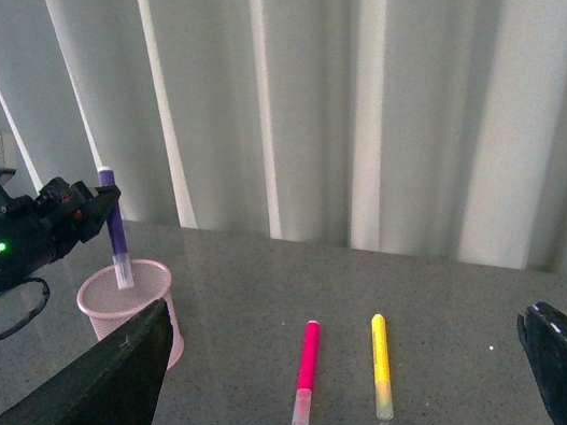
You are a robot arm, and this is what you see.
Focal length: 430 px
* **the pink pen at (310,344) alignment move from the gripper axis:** 0.2 cm left, then 28.8 cm down.
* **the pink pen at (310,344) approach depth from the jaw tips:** 26.4 cm.
